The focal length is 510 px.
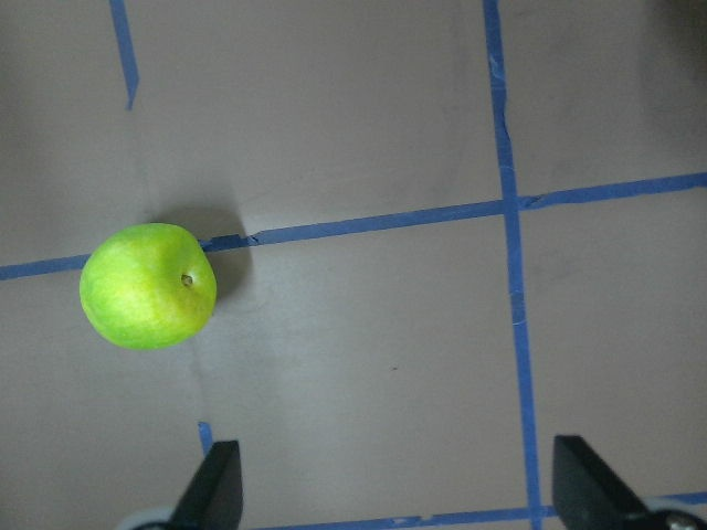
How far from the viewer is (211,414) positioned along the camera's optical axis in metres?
0.40

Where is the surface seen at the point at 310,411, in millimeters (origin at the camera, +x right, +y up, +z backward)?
(-34, -111, -390)

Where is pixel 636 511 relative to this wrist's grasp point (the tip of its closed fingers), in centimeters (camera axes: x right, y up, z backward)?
(4.9, 0.5, 5.1)

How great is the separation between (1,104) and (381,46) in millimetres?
267

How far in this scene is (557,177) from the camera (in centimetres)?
34.2

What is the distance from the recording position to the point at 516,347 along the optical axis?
369mm

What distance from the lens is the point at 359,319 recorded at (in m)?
0.37

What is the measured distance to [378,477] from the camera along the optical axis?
0.40 metres

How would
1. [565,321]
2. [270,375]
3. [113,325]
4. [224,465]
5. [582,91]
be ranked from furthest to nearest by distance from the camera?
[270,375] > [565,321] > [582,91] > [113,325] > [224,465]

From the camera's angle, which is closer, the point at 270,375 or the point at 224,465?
the point at 224,465

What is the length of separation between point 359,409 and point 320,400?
0.098 feet

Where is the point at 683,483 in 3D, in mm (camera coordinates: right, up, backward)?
(246, -164, -383)

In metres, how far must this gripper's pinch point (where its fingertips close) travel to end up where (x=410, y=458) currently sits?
0.25

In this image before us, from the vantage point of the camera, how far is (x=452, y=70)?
332 millimetres

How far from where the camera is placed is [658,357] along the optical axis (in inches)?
14.33

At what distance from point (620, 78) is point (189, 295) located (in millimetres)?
306

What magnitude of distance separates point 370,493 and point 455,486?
0.217 feet

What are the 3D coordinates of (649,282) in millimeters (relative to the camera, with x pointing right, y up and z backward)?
(202, -12, -353)

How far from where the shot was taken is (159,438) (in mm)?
404

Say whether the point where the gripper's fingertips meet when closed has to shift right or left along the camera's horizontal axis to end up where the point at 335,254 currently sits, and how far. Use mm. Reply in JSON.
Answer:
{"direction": "left", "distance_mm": 26}

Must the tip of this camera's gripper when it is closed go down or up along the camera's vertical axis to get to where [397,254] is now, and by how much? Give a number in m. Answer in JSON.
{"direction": "up", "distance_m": 0.065}

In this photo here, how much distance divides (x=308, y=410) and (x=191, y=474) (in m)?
0.11

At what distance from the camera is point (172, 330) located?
0.32 m

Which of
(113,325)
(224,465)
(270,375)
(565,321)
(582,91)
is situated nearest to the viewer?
(224,465)

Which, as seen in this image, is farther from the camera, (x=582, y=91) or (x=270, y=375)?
(x=270, y=375)

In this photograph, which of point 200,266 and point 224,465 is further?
point 200,266

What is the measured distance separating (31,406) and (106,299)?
0.17 metres
